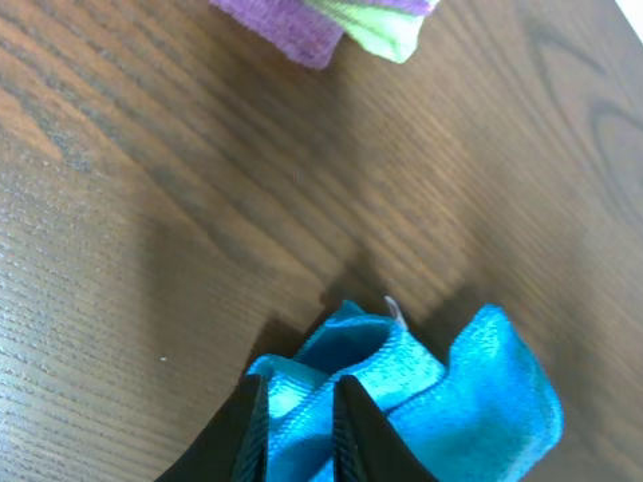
### Does the hand have to go higher or lower in its camera image to point at the cloth at pixel (473, 410)?
down

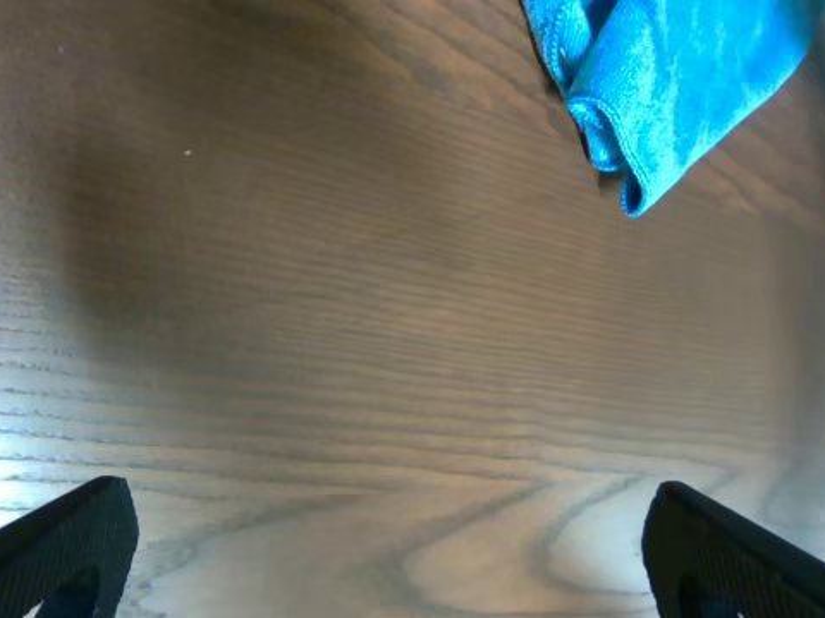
### Does the hand have to go higher or lower in its camera image to point at the blue terry at pixel (667, 67)?
up

